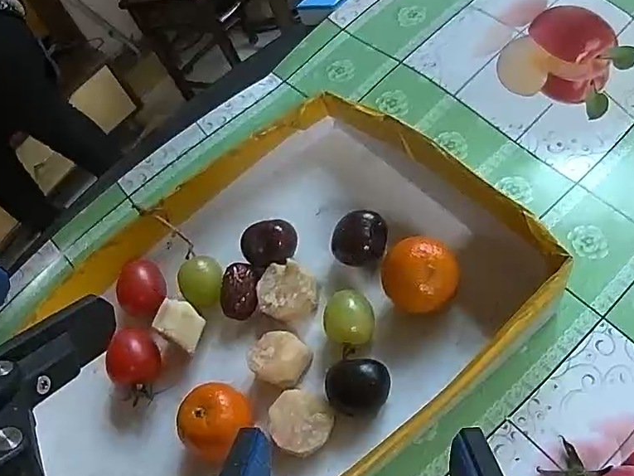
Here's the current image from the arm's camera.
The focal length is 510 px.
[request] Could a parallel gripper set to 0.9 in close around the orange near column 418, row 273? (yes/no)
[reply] no
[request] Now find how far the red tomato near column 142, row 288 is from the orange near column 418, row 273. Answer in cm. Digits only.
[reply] 15.4
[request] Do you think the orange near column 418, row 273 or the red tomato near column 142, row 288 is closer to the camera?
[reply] orange
